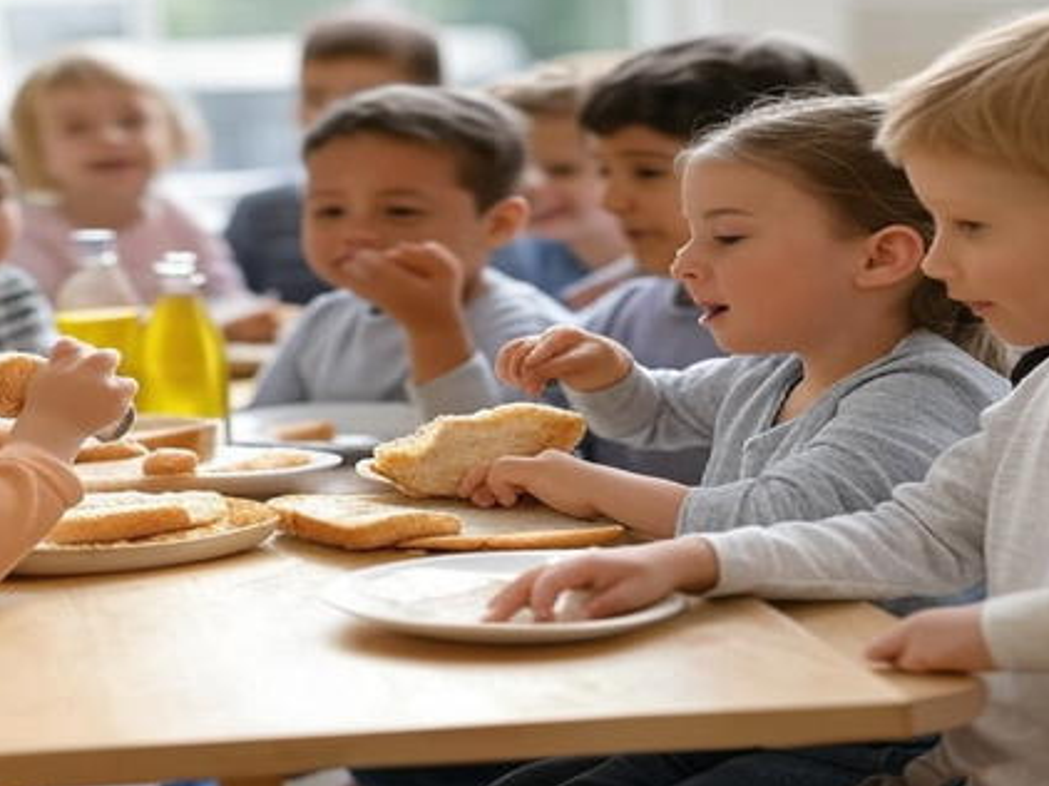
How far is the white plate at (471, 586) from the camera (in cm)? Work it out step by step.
Edges: (340, 611), (690, 597)
Actual span ≈ 20.0 cm
Span in pixels = √((690 − 340)² + (611 − 597)²) = 350 px
Focal length ≈ 3360 px
Depth = focal length × actual span ÷ span in pixels = 3360 × 20.0 ÷ 350 = 192.0 cm
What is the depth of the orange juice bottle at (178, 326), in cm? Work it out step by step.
Edges: (190, 253), (182, 417)
Actual span ≈ 13.4 cm
Span in pixels = √((190 − 182)² + (417 − 253)²) = 164 px
Depth = focal length × actual span ÷ span in pixels = 3360 × 13.4 ÷ 164 = 274.5 cm
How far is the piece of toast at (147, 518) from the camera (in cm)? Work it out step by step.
Edges: (58, 521), (226, 513)
Actual span ≈ 10.4 cm
Span in pixels = √((226 − 58)² + (521 − 513)²) = 168 px
Depth = focal length × actual span ÷ span in pixels = 3360 × 10.4 ÷ 168 = 208.0 cm
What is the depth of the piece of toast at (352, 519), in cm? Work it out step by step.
Edges: (277, 520), (462, 526)
Actual span ≈ 11.5 cm
Span in pixels = √((462 − 277)² + (526 − 520)²) = 185 px
Depth = focal length × actual span ÷ span in pixels = 3360 × 11.5 ÷ 185 = 208.9 cm
